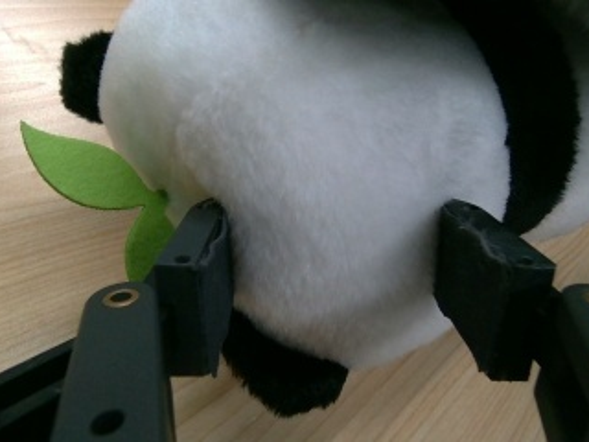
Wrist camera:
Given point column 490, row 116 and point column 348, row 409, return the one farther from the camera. Point column 348, row 409.
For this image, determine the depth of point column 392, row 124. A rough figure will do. 4 in.
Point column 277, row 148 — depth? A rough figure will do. 4 in.
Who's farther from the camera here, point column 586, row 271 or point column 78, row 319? Point column 586, row 271.
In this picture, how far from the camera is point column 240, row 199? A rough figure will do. 4 in.
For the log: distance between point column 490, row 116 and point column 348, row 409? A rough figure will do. 4 in.
